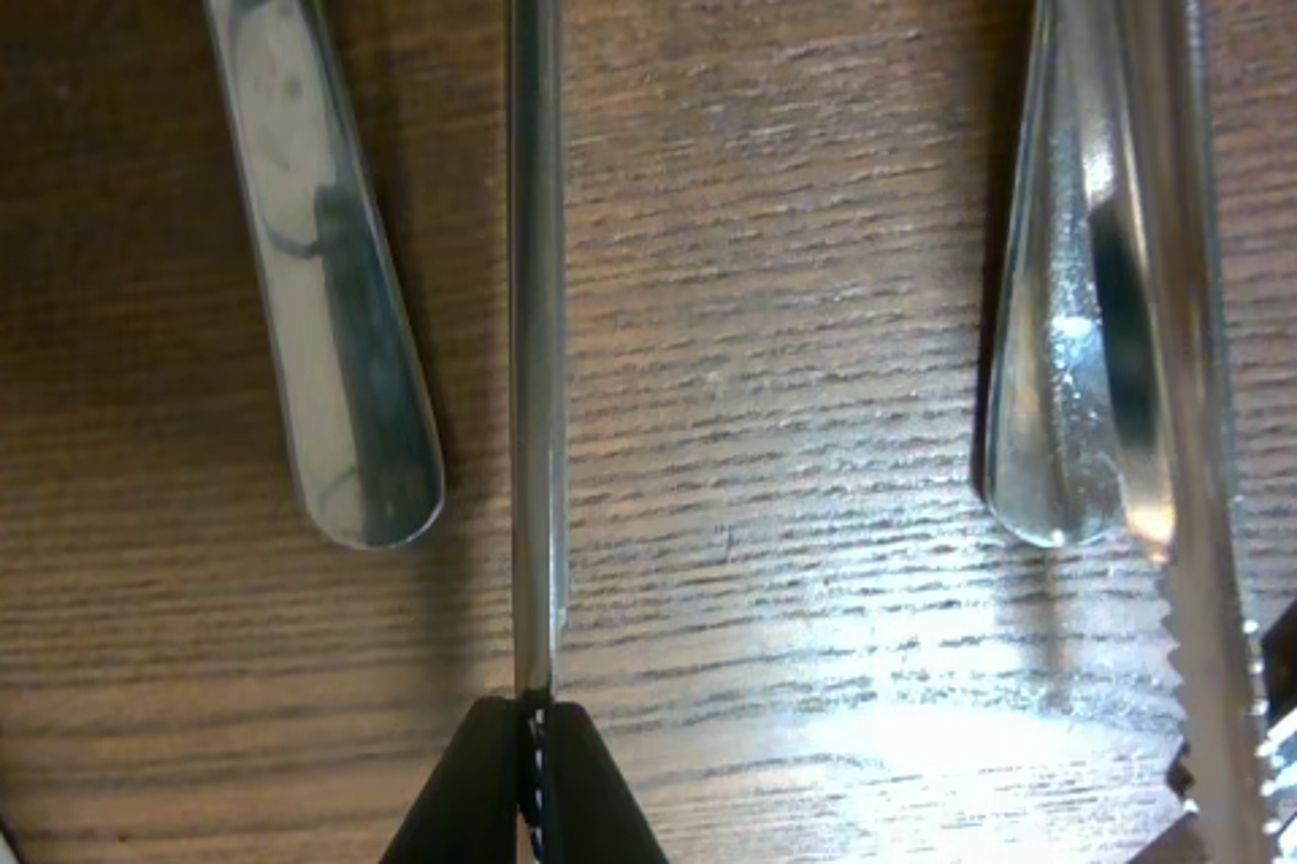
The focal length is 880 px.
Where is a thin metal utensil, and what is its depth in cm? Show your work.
Position in the image: (356, 407)
Endpoints: (257, 248), (379, 223)
Size in pixels = sqrt((379 - 257)^2 + (248 - 223)^2) = 125 px
Physical size: about 1.5 cm
Depth = focal length * physical size / size in pixels = 880 * 1.5 / 125 = 10.6 cm
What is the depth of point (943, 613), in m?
0.12
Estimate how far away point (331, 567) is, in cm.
11.6
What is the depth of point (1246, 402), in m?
0.10
